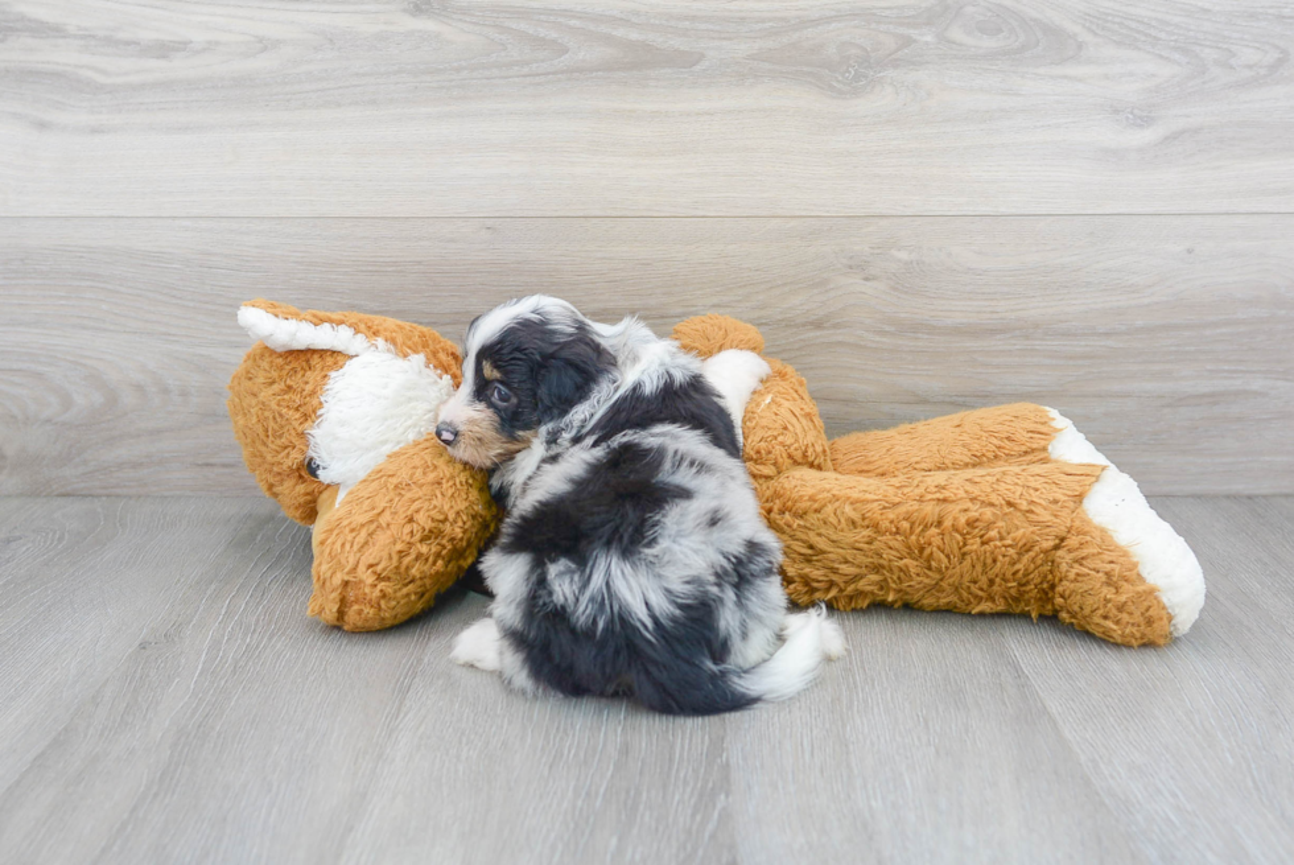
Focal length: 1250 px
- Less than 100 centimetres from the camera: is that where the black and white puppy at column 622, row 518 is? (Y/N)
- Y
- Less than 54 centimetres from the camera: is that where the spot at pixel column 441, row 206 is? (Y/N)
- N
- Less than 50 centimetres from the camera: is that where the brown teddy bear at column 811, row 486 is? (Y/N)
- N
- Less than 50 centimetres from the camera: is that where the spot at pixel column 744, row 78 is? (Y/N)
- N
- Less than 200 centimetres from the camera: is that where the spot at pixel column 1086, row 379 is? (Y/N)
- Y
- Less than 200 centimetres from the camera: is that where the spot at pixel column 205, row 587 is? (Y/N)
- Y
